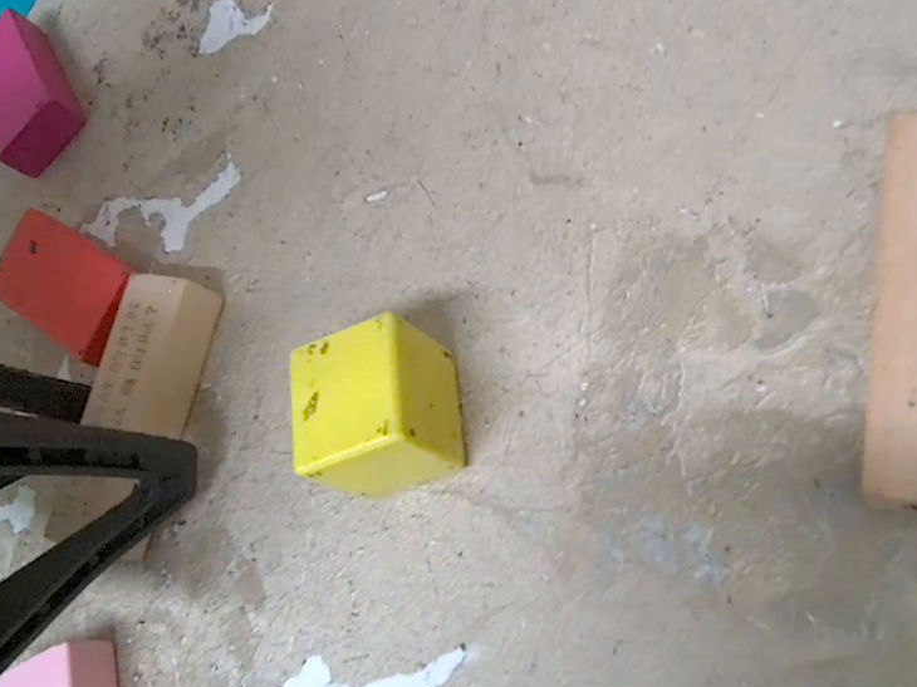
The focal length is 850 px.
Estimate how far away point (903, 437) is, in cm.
15.7
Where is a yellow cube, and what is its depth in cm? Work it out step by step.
Pixel: (376, 413)
Edges: (366, 321), (383, 494)
Size in pixels = sqrt((383 - 366)^2 + (494 - 321)^2) = 174 px
True size ≈ 3.9 cm
Distance = focal length * true size / size in pixels = 850 * 3.9 / 174 = 19.1 cm
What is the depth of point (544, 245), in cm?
21.7
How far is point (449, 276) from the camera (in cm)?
22.5
